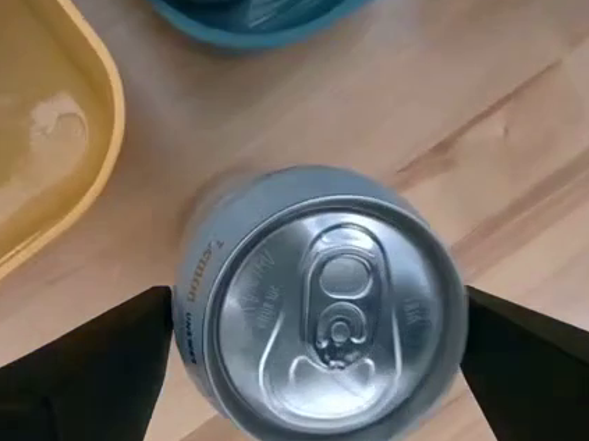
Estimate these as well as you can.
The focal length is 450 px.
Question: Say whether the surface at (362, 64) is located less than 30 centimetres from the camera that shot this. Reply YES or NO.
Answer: YES

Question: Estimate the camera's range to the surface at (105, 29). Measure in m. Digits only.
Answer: 0.18

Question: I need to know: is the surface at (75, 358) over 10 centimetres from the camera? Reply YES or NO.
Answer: NO

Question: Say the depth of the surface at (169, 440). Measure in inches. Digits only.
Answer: 8

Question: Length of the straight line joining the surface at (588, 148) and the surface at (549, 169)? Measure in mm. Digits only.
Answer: 25

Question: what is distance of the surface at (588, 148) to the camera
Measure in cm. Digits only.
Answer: 24

